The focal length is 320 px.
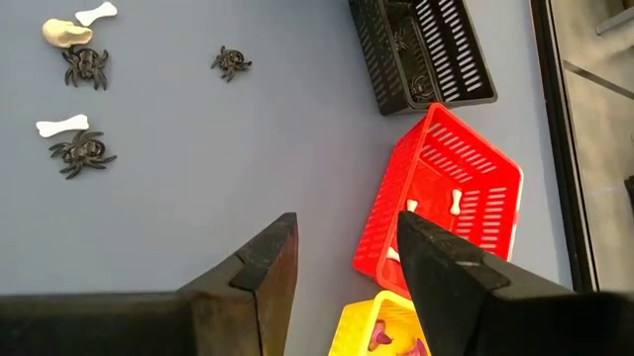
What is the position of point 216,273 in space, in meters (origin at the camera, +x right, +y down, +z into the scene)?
(-0.020, 0.020, 0.066)

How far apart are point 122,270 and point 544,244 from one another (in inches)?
16.44

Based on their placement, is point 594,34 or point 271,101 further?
point 594,34

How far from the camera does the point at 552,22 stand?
18.17 inches

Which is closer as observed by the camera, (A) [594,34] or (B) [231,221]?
(B) [231,221]

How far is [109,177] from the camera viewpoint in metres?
0.20

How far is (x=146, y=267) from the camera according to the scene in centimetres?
19.9

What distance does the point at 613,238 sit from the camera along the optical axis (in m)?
1.90

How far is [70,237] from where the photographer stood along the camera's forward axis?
187mm

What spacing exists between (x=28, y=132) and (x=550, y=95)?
0.56 metres

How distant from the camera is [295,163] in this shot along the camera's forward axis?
0.850 ft

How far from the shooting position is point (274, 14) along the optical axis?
0.930 feet

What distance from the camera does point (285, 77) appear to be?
273 millimetres

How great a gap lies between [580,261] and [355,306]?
317 millimetres

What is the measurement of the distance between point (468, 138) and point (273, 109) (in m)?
0.17

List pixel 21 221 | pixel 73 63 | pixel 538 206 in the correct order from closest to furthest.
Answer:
pixel 21 221 → pixel 73 63 → pixel 538 206

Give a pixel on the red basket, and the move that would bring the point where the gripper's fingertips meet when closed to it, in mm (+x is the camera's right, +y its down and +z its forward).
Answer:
(447,198), offset (118, 3, 206)

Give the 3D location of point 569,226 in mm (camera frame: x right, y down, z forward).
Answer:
(307, 61, 388)
